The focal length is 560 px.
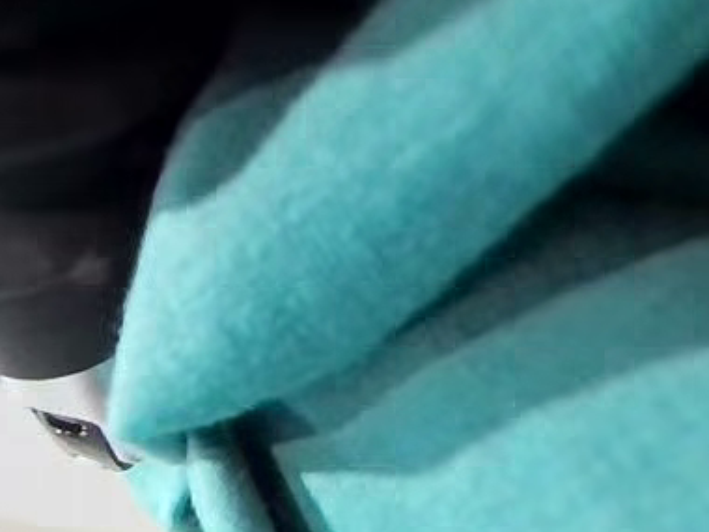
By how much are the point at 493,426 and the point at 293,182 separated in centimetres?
3.8

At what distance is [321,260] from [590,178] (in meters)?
0.033

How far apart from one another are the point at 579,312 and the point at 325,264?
30mm

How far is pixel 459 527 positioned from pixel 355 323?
27mm

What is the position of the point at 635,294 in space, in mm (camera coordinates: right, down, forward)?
(31, 3, 69)

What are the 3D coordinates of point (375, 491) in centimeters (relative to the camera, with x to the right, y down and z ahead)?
(0.3, 2.9, 7.4)

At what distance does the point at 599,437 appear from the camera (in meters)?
0.066

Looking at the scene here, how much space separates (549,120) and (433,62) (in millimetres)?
14

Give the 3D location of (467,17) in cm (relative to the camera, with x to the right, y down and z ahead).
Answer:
(1.2, -2.7, 6.5)

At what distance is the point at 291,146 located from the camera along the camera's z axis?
7.3 cm

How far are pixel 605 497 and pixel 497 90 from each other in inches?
1.73

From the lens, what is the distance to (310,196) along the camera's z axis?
0.070 meters

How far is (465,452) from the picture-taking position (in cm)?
7.0

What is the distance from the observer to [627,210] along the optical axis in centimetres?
7.3

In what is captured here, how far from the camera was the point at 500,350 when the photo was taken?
7.2cm

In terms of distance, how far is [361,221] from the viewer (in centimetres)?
6.8

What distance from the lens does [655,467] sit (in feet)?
0.206

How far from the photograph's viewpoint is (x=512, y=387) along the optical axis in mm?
70
